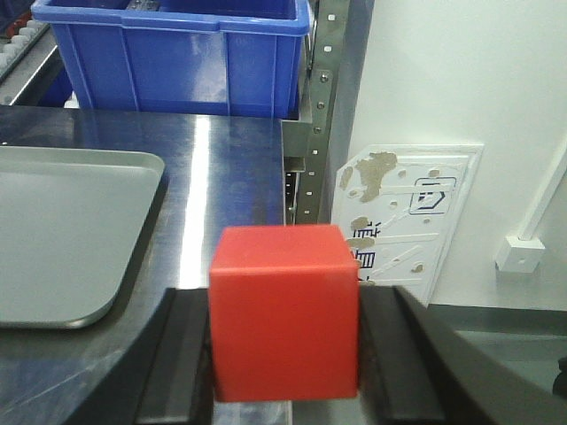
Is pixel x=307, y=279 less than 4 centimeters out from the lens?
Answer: nope
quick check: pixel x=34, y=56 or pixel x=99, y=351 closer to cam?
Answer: pixel x=99, y=351
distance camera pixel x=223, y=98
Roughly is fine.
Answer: 64 centimeters
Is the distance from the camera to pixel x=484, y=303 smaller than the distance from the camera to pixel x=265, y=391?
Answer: nope
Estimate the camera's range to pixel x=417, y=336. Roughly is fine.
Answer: 9 centimeters
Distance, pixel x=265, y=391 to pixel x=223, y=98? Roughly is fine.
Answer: 58 centimeters
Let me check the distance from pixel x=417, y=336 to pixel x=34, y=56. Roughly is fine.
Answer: 84 centimeters
